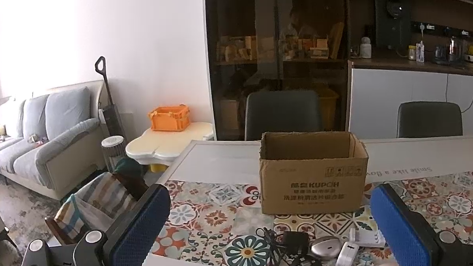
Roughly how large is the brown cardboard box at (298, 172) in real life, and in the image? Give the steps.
Physical size ~ 22.6 cm
Endpoints: (259, 173), (366, 172)
Size in pixels = sqrt((366 - 259)**2 + (173 - 172)**2) = 107 px
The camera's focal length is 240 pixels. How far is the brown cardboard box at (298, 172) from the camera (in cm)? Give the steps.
Depth = focal length * physical size / size in pixels = 240 * 22.6 / 107 = 50.7 cm
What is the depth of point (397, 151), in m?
0.794
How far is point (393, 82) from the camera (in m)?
1.249
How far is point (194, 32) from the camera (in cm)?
172.3
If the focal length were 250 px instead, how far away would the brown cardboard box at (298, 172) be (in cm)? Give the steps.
Depth = focal length * physical size / size in pixels = 250 * 22.6 / 107 = 52.8 cm
